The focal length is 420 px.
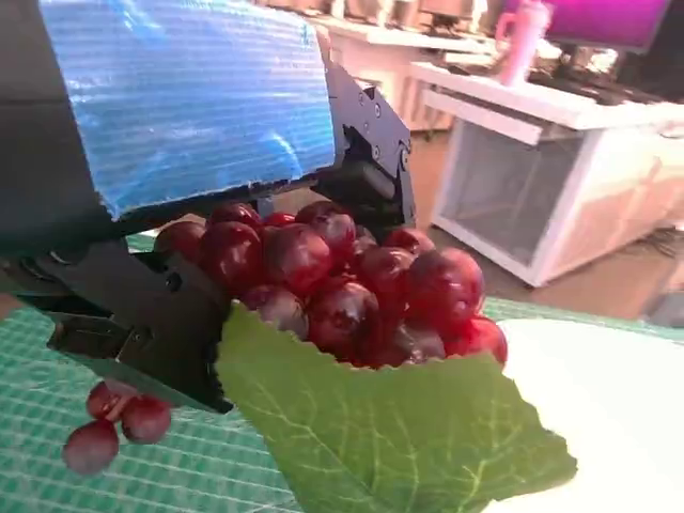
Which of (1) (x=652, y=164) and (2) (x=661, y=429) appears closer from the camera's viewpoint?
(2) (x=661, y=429)

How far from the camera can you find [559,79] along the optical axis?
179.4 cm

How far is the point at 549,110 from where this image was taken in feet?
4.820

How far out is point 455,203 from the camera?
7.212ft

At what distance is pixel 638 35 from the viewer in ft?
5.375

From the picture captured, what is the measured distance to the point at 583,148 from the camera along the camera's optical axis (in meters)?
1.617

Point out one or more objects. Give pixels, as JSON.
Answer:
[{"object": "red grapes", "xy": [342, 290]}, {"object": "green leaf", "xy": [390, 429]}]

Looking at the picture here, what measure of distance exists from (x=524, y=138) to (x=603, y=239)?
884 mm

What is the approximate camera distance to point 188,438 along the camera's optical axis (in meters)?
0.241

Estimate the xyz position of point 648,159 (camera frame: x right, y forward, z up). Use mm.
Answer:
(1415, 1907, 457)

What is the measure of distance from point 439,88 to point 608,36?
0.692 meters

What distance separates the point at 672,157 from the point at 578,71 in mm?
687

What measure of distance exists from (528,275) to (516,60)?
3.042ft

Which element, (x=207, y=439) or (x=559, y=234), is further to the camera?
(x=559, y=234)

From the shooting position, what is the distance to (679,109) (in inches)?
70.40

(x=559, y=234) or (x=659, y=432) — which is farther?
(x=559, y=234)

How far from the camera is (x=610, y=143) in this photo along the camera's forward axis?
1611 mm

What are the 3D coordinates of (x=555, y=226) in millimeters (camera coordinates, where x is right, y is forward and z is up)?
(919, 1783, 142)
